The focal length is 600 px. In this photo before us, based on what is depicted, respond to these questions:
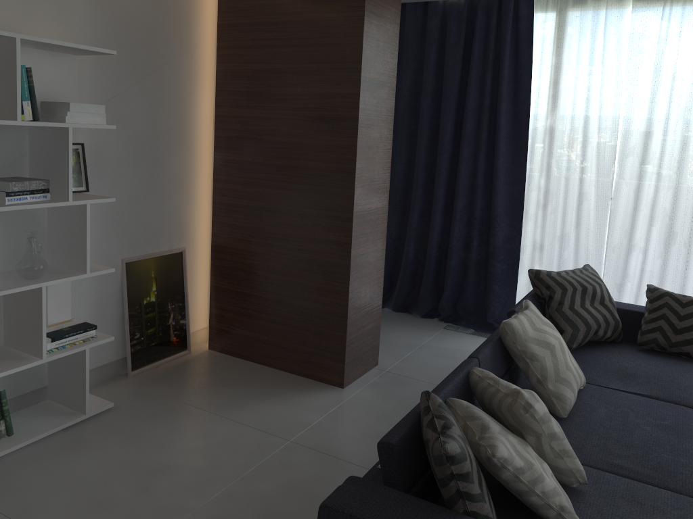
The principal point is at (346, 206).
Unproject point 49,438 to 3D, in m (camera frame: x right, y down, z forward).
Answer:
(-1.38, 1.08, 2.78)

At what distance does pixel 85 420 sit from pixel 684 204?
3909 mm

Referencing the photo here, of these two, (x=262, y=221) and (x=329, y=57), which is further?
(x=262, y=221)

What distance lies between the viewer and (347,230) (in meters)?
3.39

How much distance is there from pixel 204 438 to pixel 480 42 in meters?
3.38

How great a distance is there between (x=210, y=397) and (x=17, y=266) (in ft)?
4.03

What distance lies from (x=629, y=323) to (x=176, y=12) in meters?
3.35

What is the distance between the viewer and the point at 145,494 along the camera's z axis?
240 centimetres

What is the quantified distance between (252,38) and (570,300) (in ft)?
8.01

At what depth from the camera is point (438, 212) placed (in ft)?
15.8

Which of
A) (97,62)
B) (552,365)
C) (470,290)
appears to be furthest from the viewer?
(470,290)

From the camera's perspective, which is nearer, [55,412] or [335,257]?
[55,412]

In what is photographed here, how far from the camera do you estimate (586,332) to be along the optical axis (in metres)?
3.41

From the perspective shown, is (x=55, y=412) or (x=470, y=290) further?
(x=470, y=290)

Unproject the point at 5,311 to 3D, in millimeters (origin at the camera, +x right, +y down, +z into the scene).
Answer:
(-1615, 498, 2833)

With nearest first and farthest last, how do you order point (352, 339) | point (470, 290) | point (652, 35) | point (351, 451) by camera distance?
1. point (351, 451)
2. point (352, 339)
3. point (652, 35)
4. point (470, 290)

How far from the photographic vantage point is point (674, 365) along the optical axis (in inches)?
127

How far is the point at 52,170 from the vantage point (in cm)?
279

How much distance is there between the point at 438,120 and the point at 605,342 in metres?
2.12

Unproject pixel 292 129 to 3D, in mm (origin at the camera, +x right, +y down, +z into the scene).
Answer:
(-317, -453, 3523)

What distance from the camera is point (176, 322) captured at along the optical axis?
3.81 m

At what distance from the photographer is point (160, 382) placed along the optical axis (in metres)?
3.45

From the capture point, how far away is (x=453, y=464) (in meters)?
1.55
